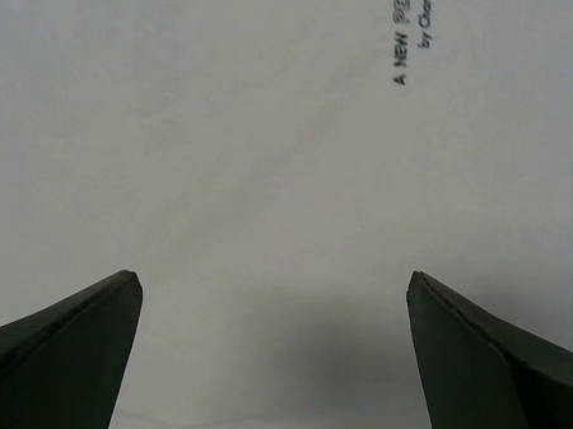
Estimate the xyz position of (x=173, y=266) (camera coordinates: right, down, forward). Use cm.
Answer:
(-6.0, 2.8, 26.6)

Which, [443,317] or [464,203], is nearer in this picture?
[443,317]

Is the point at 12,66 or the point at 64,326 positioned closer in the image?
the point at 64,326

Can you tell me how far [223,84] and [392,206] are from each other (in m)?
0.105

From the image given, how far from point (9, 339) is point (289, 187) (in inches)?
6.56

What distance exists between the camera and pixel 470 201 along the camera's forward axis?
8.64 inches

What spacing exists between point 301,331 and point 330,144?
0.093 m

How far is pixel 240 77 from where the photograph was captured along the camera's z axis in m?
0.253

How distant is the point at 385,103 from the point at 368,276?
0.081m

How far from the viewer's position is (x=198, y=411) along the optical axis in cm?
26.5

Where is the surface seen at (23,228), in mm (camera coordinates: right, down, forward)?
(-157, 8, 298)

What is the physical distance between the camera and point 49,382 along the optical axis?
0.095 m

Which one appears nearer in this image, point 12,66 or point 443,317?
point 443,317

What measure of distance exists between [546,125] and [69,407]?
204 millimetres

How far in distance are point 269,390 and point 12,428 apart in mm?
181

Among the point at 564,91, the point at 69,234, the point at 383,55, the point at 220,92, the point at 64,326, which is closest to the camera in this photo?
the point at 64,326

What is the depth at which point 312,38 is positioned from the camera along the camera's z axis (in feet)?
0.789

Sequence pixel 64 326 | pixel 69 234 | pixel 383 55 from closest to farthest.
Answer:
pixel 64 326
pixel 383 55
pixel 69 234

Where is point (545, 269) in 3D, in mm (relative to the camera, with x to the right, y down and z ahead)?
(111, 24, 210)

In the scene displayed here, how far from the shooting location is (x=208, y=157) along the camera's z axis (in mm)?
259

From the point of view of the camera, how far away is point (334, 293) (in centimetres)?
24.0

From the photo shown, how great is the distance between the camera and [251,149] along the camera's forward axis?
25.2 cm

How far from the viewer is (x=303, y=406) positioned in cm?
24.6
